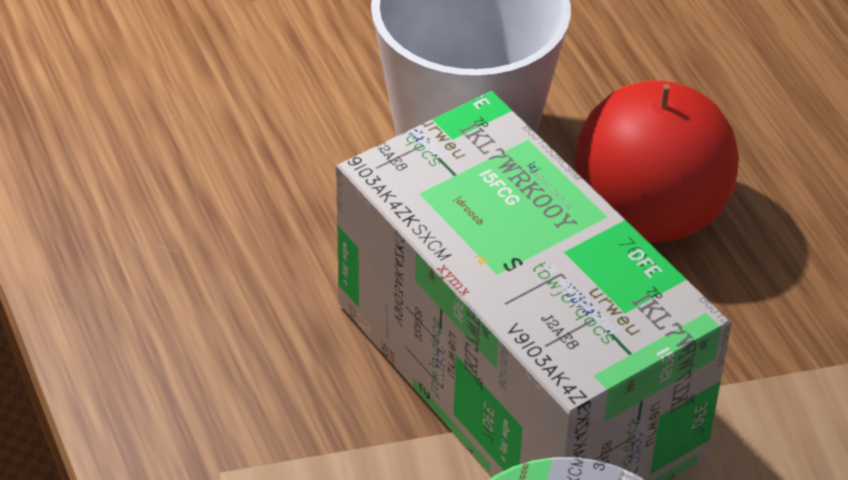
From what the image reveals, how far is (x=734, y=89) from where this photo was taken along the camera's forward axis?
0.895m

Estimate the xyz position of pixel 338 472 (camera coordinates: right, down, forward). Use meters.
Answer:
(-0.030, 0.080, 0.760)

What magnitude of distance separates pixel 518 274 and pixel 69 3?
291 millimetres

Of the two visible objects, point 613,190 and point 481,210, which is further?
point 613,190

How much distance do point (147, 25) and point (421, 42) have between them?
0.129 m

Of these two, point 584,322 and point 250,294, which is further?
point 250,294

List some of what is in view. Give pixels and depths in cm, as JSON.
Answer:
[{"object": "box", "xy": [524, 300], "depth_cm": 71.6}]

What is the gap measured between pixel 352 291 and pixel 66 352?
0.106 m

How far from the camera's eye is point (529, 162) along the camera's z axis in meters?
0.759

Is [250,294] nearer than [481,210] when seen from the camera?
No

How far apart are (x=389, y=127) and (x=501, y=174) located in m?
0.130

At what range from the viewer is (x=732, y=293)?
0.820m

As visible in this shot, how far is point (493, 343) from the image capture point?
2.331 ft

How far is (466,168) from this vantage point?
756 millimetres

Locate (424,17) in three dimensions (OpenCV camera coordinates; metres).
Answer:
(0.000, -0.086, 0.850)

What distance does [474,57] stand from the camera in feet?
2.847

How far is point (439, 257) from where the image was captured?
72.8 cm

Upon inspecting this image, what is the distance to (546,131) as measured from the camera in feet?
2.876
